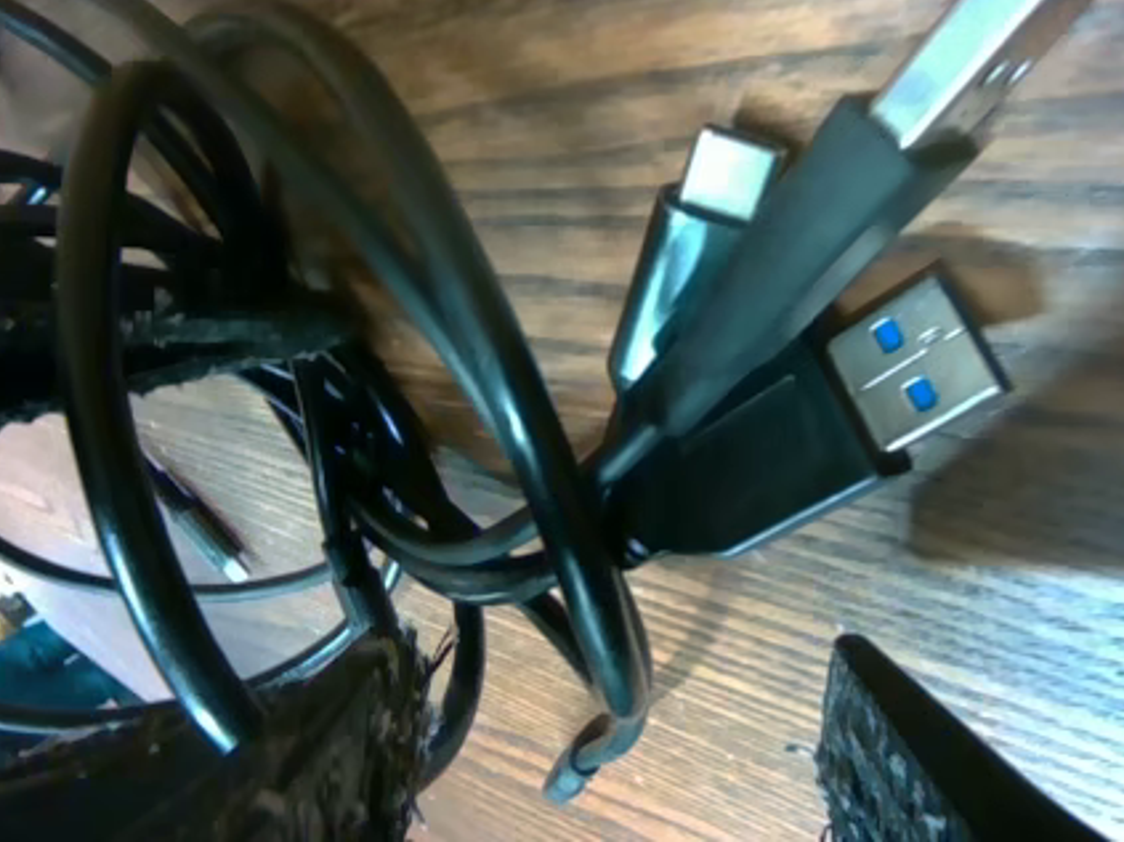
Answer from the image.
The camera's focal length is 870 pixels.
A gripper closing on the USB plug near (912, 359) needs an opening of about 13 mm.
